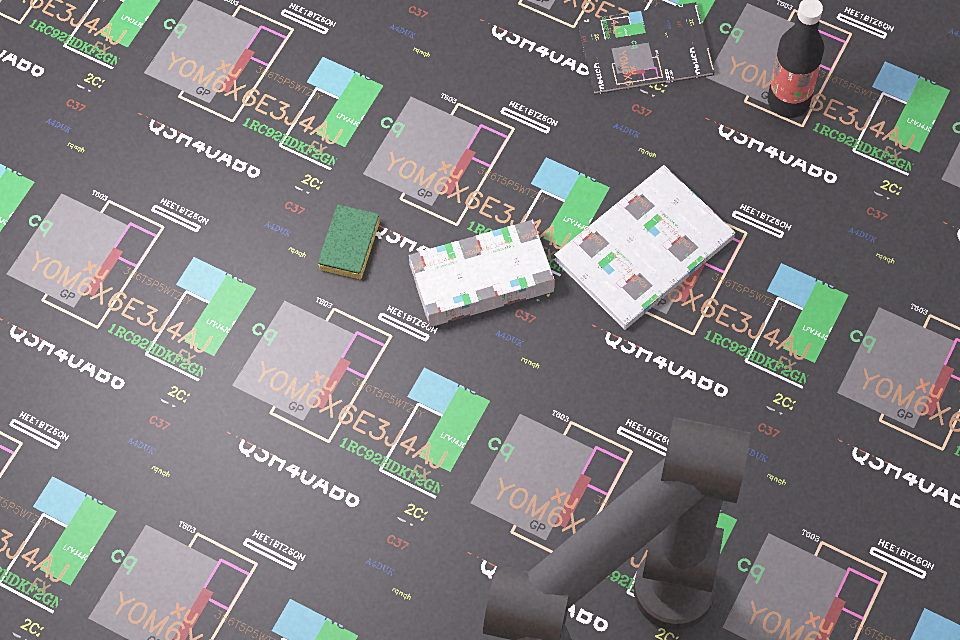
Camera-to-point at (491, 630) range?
216cm.
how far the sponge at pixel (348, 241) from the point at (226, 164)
~22cm
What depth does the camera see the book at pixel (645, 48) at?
284cm, roughly.
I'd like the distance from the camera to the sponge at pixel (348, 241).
Around 271cm.
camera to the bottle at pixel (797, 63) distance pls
It's 268cm away.
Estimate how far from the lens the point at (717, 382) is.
Close to 264cm.
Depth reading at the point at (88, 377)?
About 266cm from the camera.
